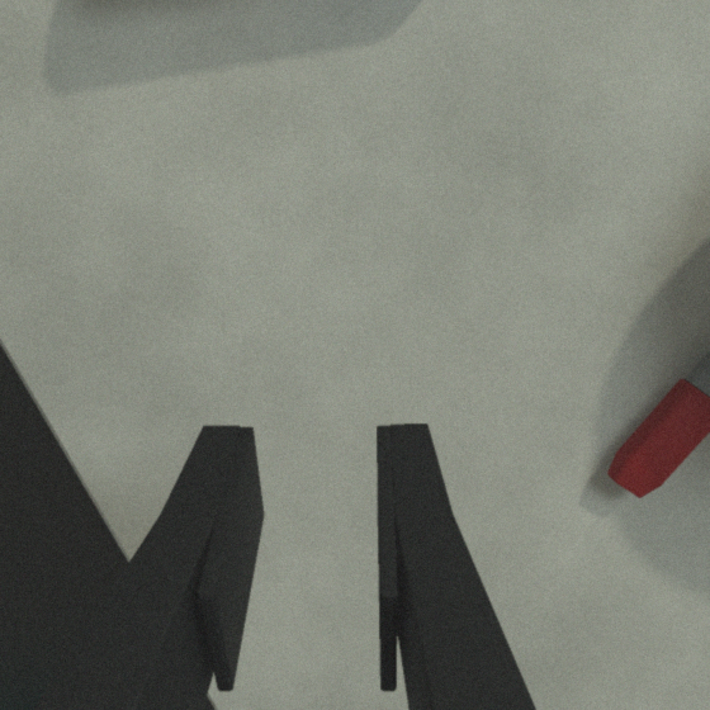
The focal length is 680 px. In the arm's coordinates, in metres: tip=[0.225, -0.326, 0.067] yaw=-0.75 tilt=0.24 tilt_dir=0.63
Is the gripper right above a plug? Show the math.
Plug: at (666, 435)
Going straight down, the gripper lands at: (324, 369)
Offset right in the picture ≈ 0.088 m
Offset up in the picture ≈ -0.018 m
Picture right, in the arm's axes = (cos(yaw), sin(yaw)) = (cos(-0.75), sin(-0.75)) = (0.732, -0.682)
Picture up, in the arm's axes = (-sin(yaw), cos(yaw)) = (0.682, 0.732)
Move = offset right × picture right + offset up × picture up = 0.088 × (0.732, -0.682) + (-0.018) × (0.682, 0.732) = (0.052, -0.073) m
New position = tip + move = (0.225, -0.326) + (0.052, -0.073) = (0.277, -0.399) m
Length of the move = √(0.052² + (-0.073)²) = 0.090 m
Lined up (within 0.02 m)? 0.090 ≥ 0.02, so no
